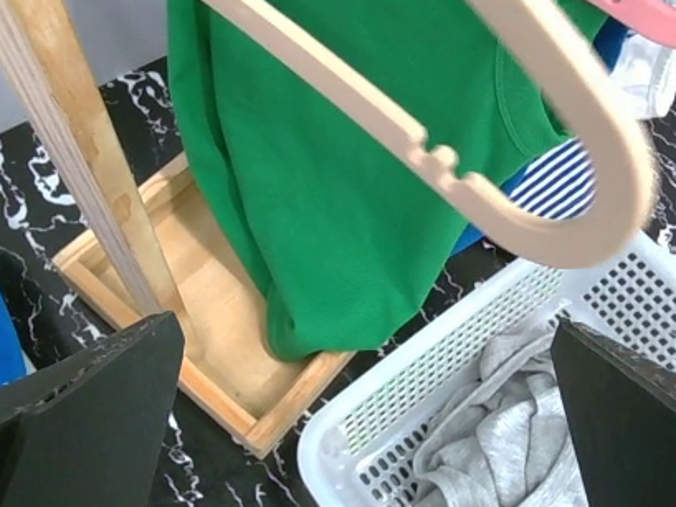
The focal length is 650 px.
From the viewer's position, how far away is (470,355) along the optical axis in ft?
1.826

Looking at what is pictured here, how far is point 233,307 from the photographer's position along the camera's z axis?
1.929 ft

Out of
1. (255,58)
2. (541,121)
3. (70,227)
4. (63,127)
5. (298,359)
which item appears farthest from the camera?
(70,227)

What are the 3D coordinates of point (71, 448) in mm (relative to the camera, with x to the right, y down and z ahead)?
(-39, 29, 97)

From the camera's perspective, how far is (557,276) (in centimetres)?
57.3

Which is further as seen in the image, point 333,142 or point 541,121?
point 333,142

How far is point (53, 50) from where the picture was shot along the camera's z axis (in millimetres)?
225

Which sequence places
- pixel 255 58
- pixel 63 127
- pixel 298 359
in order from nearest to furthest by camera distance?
pixel 63 127 < pixel 255 58 < pixel 298 359

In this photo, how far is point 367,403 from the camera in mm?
473

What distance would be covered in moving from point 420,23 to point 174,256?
346 millimetres

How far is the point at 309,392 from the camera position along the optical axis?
515 millimetres

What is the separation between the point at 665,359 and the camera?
1.830 ft

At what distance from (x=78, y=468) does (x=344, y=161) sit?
386 millimetres

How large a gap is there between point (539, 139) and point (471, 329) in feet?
0.675

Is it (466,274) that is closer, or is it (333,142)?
(333,142)

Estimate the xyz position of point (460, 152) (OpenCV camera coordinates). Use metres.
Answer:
(0.077, -0.063, 0.398)

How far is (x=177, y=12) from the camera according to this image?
17.41 inches

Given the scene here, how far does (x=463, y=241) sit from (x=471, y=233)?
1.3 cm

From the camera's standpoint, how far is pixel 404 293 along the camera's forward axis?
1.660 ft

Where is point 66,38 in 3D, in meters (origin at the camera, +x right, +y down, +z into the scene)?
(-0.093, -0.074, 0.225)

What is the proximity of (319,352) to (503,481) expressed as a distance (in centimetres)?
18.8

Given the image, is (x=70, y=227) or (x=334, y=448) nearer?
(x=334, y=448)

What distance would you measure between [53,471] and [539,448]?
1.462 feet
